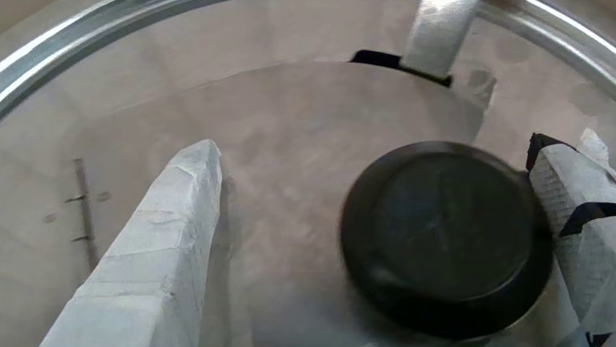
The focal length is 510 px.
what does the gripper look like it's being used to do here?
it looks like it's reaching to grab a round black knob.

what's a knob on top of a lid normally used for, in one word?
lifting

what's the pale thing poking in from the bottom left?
it's a gripper finger wrapped in white tape.

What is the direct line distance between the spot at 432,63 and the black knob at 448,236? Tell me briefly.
approx 6.6cm

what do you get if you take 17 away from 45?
45 minus 17 is 28.

